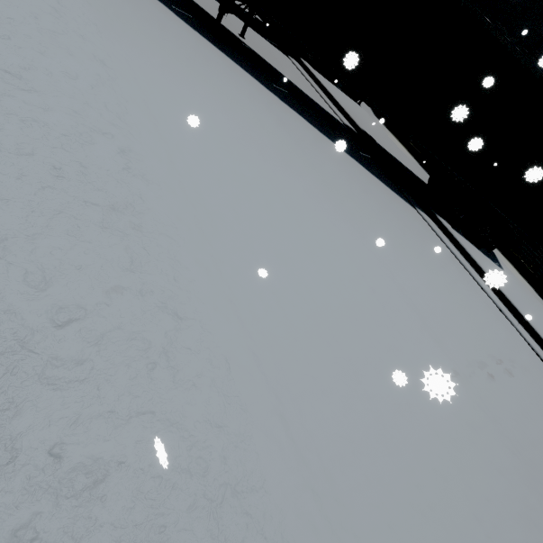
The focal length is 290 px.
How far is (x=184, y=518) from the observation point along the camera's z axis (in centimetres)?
193

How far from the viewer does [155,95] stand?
16.3 ft

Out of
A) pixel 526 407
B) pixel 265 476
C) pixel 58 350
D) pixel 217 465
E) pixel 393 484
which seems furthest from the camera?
pixel 526 407

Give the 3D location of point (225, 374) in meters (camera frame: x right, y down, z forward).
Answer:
(-0.43, 0.96, 2.72)

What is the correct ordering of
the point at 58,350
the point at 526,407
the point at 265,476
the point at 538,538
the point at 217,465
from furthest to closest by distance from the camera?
the point at 526,407 > the point at 538,538 > the point at 265,476 > the point at 217,465 > the point at 58,350

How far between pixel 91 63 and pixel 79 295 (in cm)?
410

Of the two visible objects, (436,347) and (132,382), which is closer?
(132,382)

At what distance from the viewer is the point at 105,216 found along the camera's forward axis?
2919 mm

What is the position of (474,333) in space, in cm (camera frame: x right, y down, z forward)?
(435, 132, 623)

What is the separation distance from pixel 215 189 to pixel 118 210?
1597 millimetres

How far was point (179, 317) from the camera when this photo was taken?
2.73 m

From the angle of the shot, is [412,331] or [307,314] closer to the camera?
[307,314]

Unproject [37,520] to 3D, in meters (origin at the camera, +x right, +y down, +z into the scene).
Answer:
(-1.27, 1.35, 1.59)

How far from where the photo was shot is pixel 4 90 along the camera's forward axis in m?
3.14

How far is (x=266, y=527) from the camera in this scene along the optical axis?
7.23ft

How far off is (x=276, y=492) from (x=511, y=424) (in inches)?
189

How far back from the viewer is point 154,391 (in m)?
2.25

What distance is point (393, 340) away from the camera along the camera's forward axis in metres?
4.50

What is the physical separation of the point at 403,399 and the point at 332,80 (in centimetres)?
1417

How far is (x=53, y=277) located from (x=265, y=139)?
527 cm

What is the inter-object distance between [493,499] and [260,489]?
11.1 feet

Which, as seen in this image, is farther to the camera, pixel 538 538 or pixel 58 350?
pixel 538 538

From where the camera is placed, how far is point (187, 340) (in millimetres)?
2666
